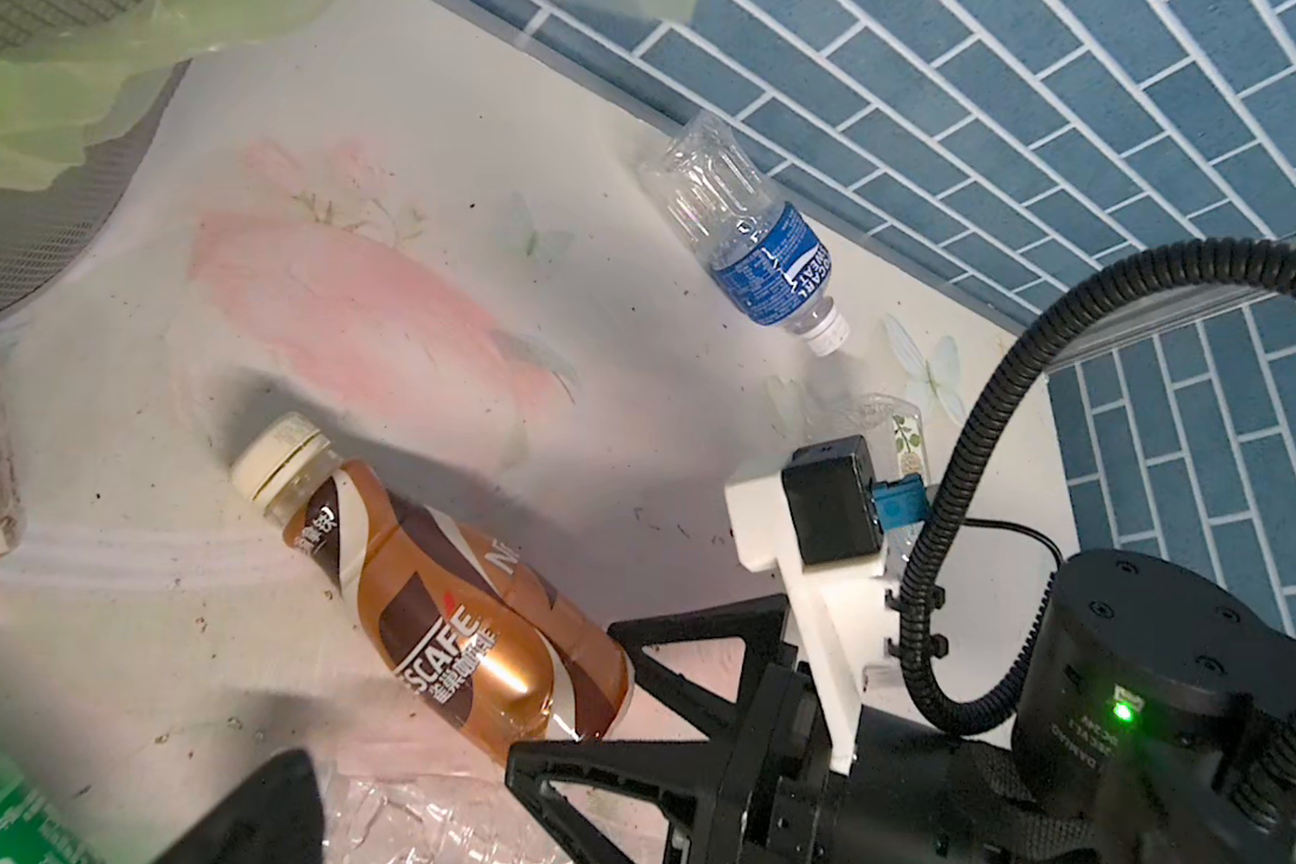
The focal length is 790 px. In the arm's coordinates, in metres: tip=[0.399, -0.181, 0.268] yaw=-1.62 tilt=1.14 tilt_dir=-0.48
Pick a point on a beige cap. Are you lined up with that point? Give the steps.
Beige cap: at (276, 457)
Spot straight below the gripper: (168, 792)
Error right in the image: about -0.001 m
Error up in the image: about 0.099 m
Image right, in the arm's axes = (cos(yaw), sin(yaw)) = (cos(-1.62), sin(-1.62)) = (-0.049, -0.999)
Image up, in the arm's axes = (-sin(yaw), cos(yaw)) = (0.999, -0.049)
Move = error right * image right + error up * image up = -0.001 * (-0.049, -0.999) + 0.099 * (0.999, -0.049) = (0.099, -0.004) m
Target = tip + move = (0.399, -0.181) + (0.099, -0.004) = (0.498, -0.185) m
Length of the move = sqrt(0.099^2 + (-0.004)^2) = 0.099 m
Lined up (within 0.02 m)? 0.099 >= 0.02, so no
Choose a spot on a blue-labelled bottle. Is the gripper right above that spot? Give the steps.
Blue-labelled bottle: at (741, 226)
Spot straight below the gripper: (168, 792)
Error right in the image: about 0.215 m
Error up in the image: about 0.279 m
Image right, in the arm's axes = (cos(yaw), sin(yaw)) = (cos(-1.62), sin(-1.62)) = (-0.049, -0.999)
Image up, in the arm's axes = (-sin(yaw), cos(yaw)) = (0.999, -0.049)
Move = error right * image right + error up * image up = 0.215 * (-0.049, -0.999) + 0.279 * (0.999, -0.049) = (0.268, -0.228) m
Target = tip + move = (0.399, -0.181) + (0.268, -0.228) = (0.667, -0.409) m
Length of the move = sqrt(0.268^2 + (-0.228)^2) = 0.352 m
Lined up (within 0.02 m)? 0.352 >= 0.02, so no
